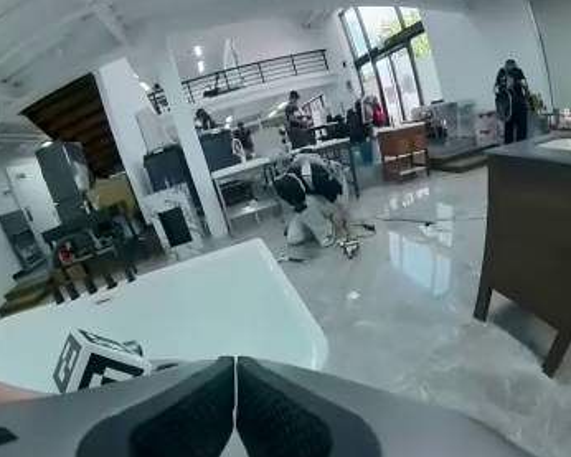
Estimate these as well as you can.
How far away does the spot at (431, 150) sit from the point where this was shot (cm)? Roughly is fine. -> 419
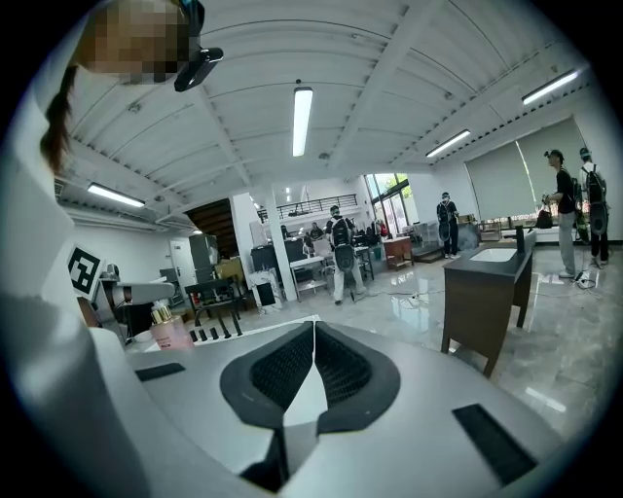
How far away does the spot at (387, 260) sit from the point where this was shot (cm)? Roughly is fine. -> 361
